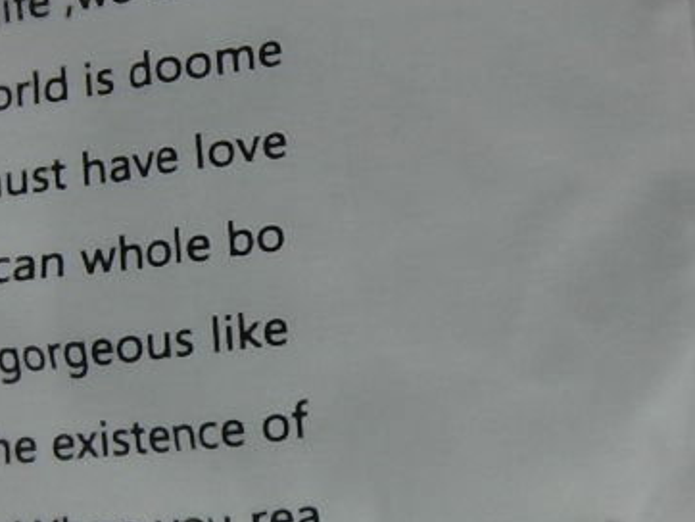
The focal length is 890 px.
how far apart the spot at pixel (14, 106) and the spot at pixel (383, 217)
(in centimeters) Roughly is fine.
10 cm
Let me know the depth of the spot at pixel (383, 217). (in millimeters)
211 mm
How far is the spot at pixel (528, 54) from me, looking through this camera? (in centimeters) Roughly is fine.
21 cm
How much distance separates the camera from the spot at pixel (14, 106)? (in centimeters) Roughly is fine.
24 cm
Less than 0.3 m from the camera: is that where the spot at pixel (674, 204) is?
yes
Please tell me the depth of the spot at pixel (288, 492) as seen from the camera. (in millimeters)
209 mm
